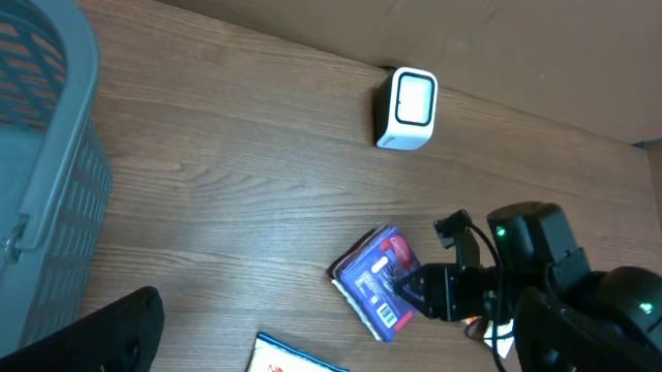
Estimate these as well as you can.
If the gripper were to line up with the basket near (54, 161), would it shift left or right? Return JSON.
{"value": "left"}
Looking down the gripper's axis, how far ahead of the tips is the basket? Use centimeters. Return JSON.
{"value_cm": 11.6}
